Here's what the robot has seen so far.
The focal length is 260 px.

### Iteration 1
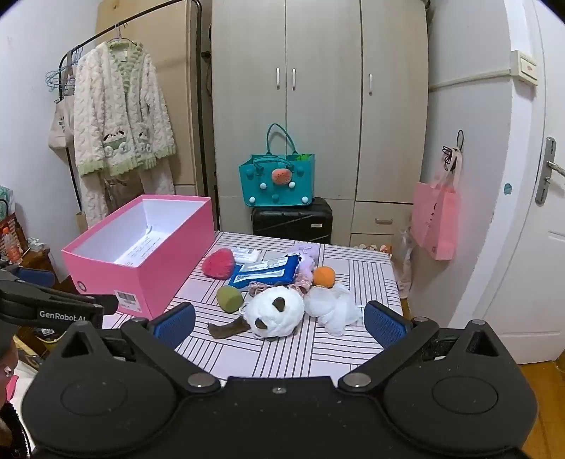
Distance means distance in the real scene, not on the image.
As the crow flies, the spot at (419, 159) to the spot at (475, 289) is 70.8 cm.

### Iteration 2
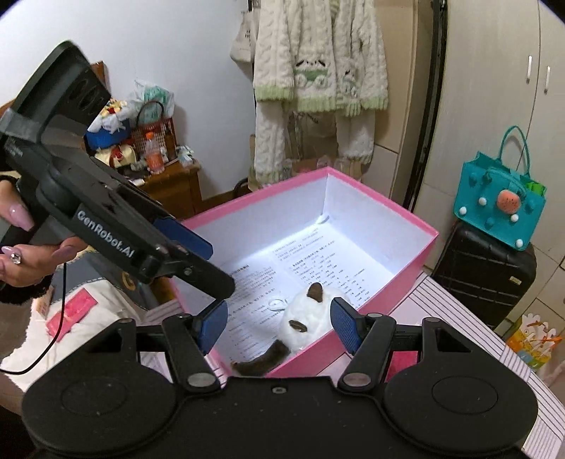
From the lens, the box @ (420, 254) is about 25.9 cm away.
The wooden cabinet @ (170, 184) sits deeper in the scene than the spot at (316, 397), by 90.8 cm.

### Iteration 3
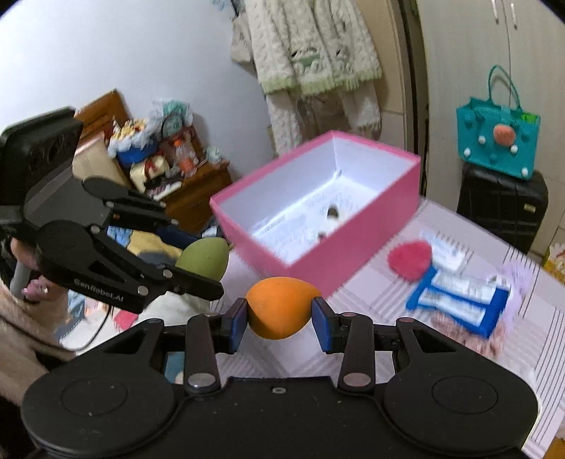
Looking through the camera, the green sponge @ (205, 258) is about 19.6 cm away.
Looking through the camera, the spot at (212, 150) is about 123.2 cm away.
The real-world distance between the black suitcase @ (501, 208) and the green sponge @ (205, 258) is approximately 92.4 cm.
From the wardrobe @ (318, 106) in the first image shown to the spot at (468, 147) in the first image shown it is 66.0 cm.
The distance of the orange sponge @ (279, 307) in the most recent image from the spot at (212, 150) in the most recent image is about 124.0 cm.

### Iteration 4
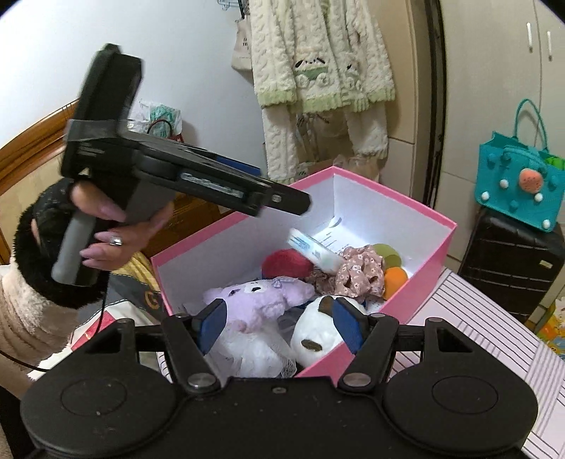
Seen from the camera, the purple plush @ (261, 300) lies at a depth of 22.7 cm.
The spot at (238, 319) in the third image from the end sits 31.4 cm from the camera.
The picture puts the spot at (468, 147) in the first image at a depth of 71.8 cm.
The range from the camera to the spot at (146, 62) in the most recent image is 89.3 cm.
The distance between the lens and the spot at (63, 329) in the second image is 49.7 cm.
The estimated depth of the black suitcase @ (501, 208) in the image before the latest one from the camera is 63.7 cm.
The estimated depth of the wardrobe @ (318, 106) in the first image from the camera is 105.2 cm.
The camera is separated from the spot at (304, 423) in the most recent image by 4.6 cm.
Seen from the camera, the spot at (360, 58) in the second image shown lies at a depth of 77.6 cm.
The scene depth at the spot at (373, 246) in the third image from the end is 37.7 cm.
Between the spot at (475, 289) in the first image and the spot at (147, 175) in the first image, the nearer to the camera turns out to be the spot at (475, 289) in the first image.
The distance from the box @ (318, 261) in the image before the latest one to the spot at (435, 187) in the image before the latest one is 104.1 cm.
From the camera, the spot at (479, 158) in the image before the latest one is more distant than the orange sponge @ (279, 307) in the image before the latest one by 50.0 cm.
